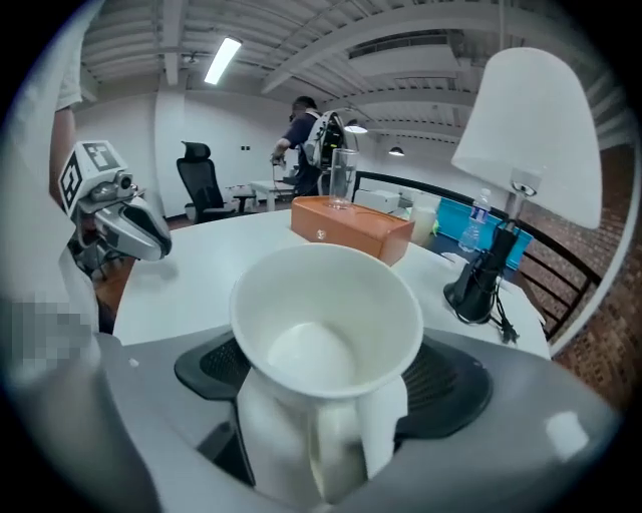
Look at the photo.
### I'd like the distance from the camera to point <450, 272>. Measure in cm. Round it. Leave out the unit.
28

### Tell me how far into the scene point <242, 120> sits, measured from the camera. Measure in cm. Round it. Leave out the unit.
256

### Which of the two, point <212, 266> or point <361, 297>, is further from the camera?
point <212, 266>

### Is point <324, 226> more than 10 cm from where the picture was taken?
Yes

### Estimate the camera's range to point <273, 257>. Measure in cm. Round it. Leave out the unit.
9

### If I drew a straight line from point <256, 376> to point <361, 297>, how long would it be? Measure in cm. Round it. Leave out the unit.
11

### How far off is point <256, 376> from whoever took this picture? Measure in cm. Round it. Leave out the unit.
10

